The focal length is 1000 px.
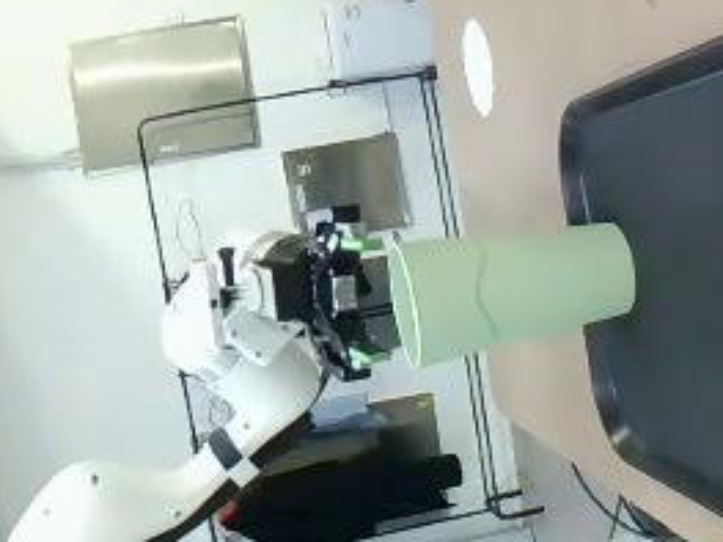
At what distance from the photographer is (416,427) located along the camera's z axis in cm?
442.2

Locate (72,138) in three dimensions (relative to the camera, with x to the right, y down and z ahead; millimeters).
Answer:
(-1255, -588, 4209)

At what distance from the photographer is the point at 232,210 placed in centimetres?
425.2

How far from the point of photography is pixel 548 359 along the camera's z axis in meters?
0.91

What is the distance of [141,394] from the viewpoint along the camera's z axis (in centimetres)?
424.0

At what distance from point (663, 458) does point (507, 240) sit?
182 mm

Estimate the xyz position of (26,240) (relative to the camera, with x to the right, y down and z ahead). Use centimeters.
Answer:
(-146.6, -14.6, 419.7)

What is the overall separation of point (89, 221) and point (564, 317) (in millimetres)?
3798

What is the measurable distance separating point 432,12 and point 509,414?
46.1 cm

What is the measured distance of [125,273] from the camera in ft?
13.87

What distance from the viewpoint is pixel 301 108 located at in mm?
4278

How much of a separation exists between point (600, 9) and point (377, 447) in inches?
153.10

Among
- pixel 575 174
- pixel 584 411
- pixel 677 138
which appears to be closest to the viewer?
pixel 677 138

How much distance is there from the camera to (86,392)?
422.3 cm

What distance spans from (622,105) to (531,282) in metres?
0.13

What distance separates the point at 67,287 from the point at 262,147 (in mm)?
1045

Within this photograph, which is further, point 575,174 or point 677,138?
point 575,174

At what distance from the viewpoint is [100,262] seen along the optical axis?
4.22 m

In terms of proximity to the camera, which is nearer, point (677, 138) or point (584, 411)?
point (677, 138)

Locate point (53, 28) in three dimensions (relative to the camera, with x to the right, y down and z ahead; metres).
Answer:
(-1.356, -1.091, 4.205)

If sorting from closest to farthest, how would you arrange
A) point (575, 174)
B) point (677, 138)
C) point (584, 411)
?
point (677, 138), point (575, 174), point (584, 411)

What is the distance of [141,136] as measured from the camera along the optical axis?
422.2 cm
